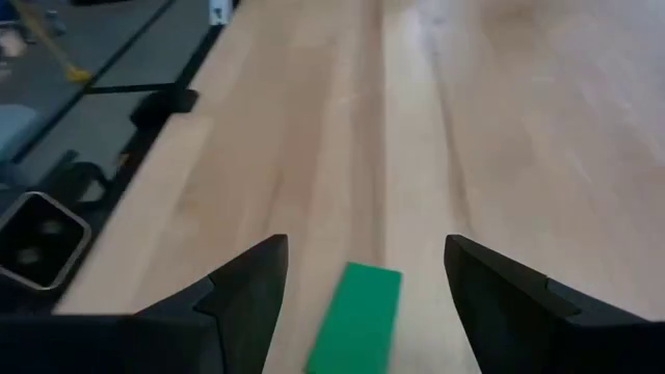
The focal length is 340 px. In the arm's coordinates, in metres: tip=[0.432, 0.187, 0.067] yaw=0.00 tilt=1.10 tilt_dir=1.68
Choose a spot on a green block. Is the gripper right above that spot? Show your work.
Green block: at (351, 347)
Spot straight below the gripper: (384, 314)
Error right in the picture ≈ -0.014 m
Error up in the picture ≈ -0.016 m
Picture right, in the arm's axes = (cos(yaw), sin(yaw)) = (cos(0.00), sin(0.00)) = (1.000, 0.000)
Picture up, in the arm's axes = (-sin(yaw), cos(yaw)) = (0.000, 1.000)
Move = error right × picture right + error up × picture up = -0.014 × (1.000, 0.000) + (-0.016) × (0.000, 1.000) = (-0.014, -0.016) m
Target = tip + move = (0.432, 0.187) + (-0.014, -0.016) = (0.418, 0.171) m
Distance to move = √((-0.014)² + (-0.016)²) = 0.021 m
Lined up (within 0.02 m)? 0.021 ≥ 0.02, so no
